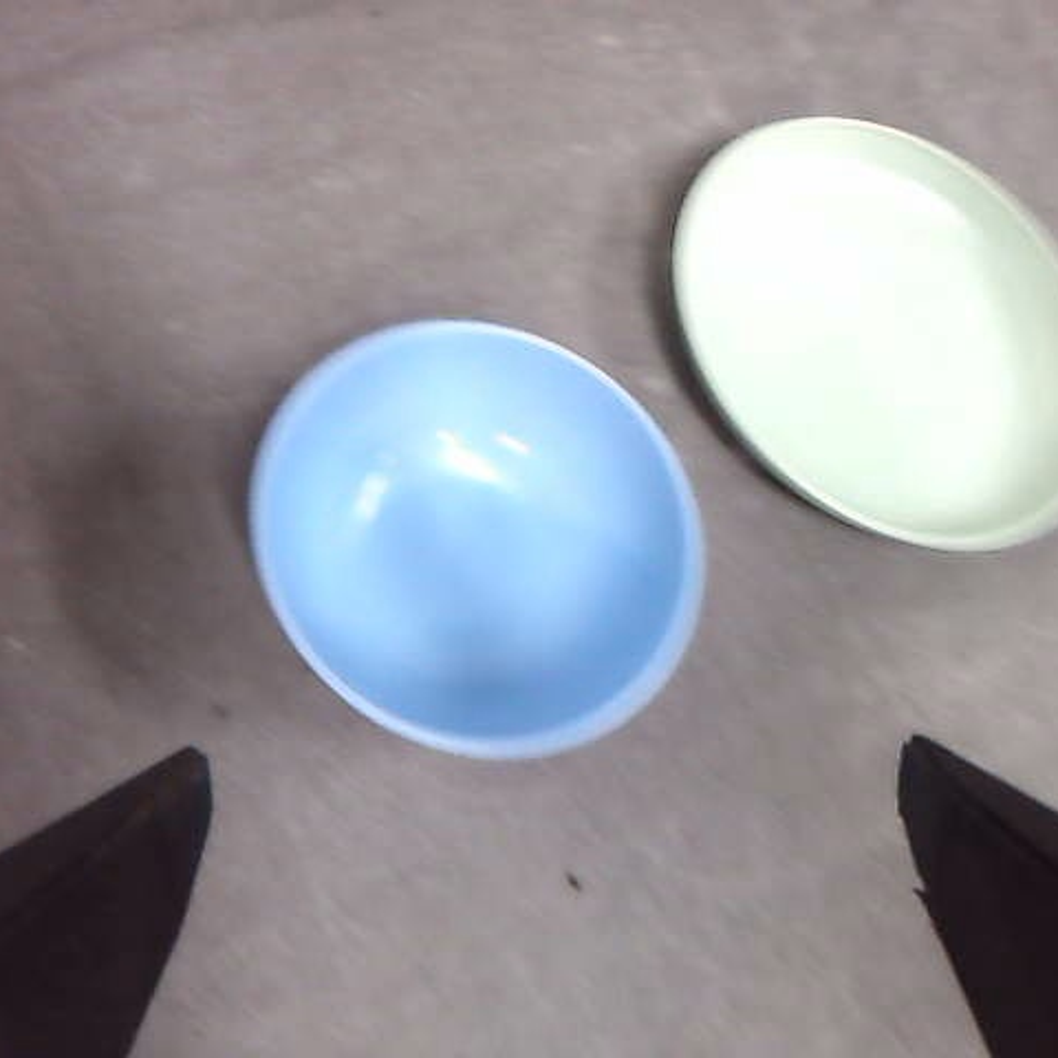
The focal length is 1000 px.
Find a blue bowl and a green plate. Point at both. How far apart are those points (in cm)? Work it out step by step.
Blue bowl: at (477, 519), depth ≈ 35.0 cm
Green plate: at (898, 340), depth ≈ 44.0 cm
Offset across the image ≈ 19.4 cm
Depth offset = 44.0 - 35.0 = 9.0 cm
Straight-line distance = √(offset across the image² + depth offset²) = √(19.4² + 9.0²) = 21.4 cm
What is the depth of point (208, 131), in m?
0.384
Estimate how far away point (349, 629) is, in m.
0.314
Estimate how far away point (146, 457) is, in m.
0.335
